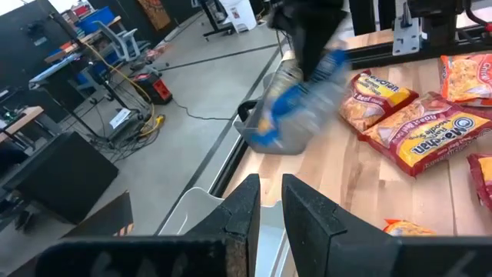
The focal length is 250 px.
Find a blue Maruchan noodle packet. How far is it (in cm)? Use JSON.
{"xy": [304, 101], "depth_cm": 28.1}
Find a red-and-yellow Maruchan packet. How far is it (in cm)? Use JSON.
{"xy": [431, 129], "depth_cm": 36.8}
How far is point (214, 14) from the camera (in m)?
4.338
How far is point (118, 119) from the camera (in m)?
3.116
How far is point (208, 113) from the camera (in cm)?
260.3
